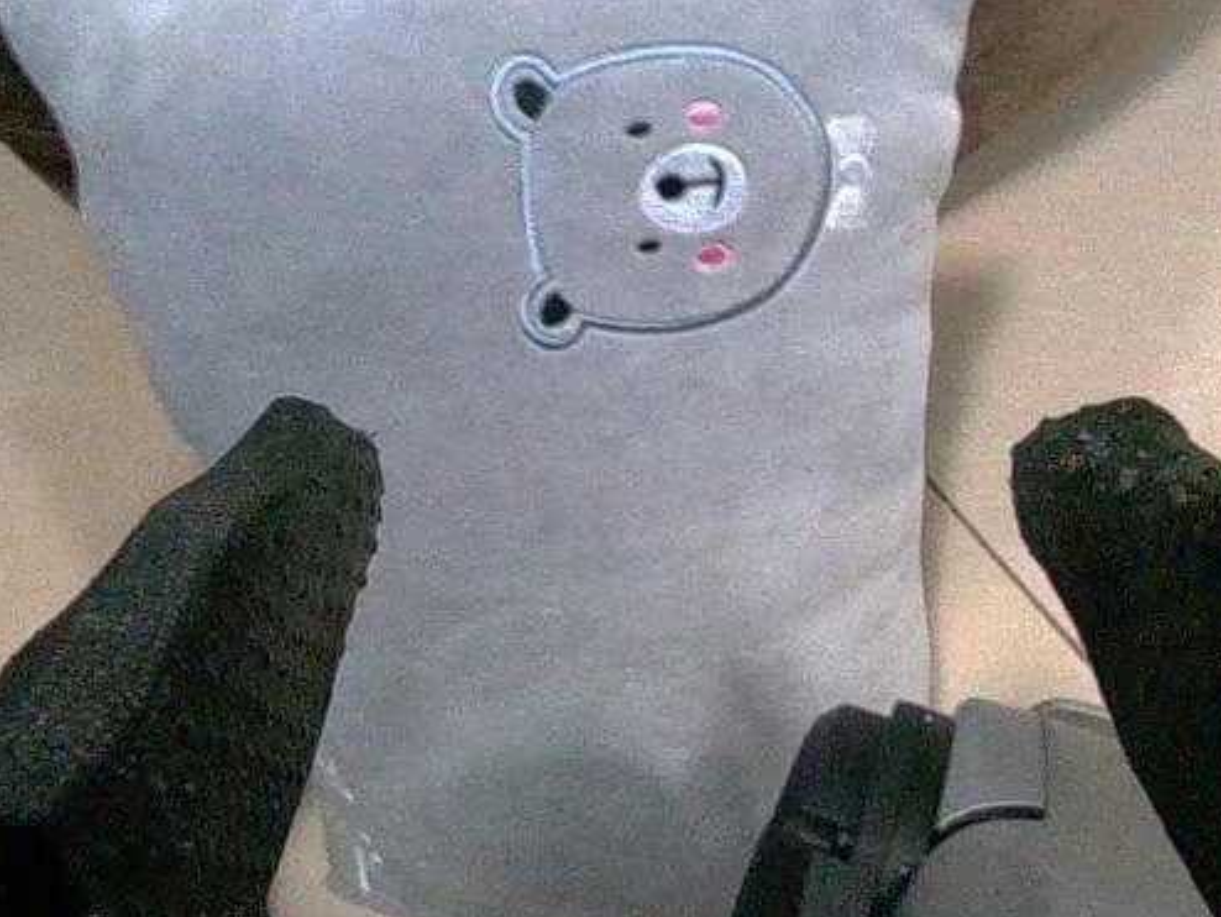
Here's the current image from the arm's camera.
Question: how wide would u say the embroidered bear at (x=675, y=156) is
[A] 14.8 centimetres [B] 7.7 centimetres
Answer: B

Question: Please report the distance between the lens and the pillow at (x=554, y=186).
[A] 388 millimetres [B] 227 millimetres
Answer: B

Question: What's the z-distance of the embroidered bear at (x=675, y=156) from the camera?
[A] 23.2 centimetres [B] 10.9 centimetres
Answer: A

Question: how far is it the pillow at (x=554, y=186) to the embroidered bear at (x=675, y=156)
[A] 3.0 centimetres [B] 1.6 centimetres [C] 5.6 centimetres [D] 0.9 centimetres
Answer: A

